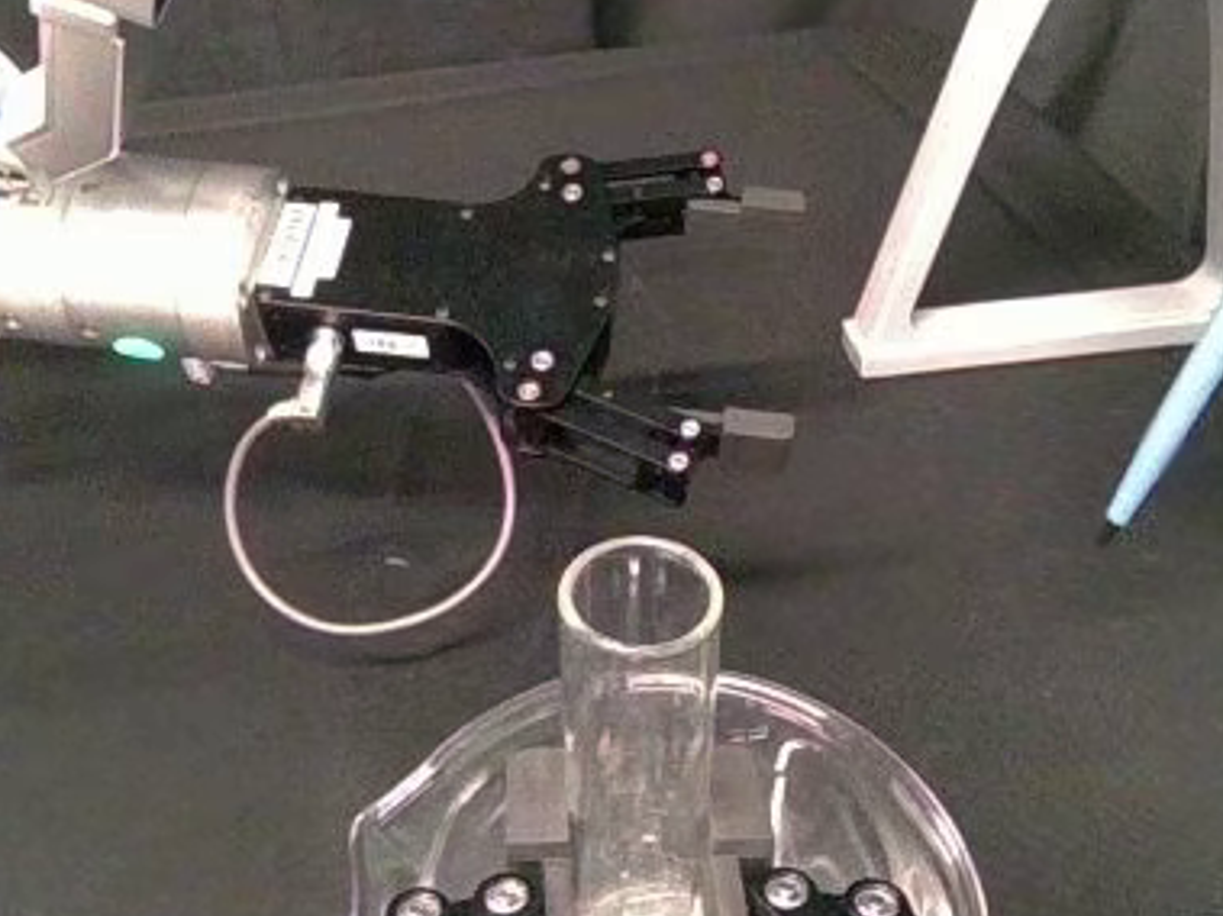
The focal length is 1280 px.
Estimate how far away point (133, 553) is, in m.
0.439
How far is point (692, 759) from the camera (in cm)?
14.0
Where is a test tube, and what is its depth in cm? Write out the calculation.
Position in the image: (643, 601)
Opposite edges: (569, 790), (708, 790)
Size in pixels = 708 - 569 = 139 px
Actual size ≈ 1.5 cm
Depth = focal length * actual size / size in pixels = 1280 * 1.5 / 139 = 13.8 cm
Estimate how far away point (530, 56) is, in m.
0.769
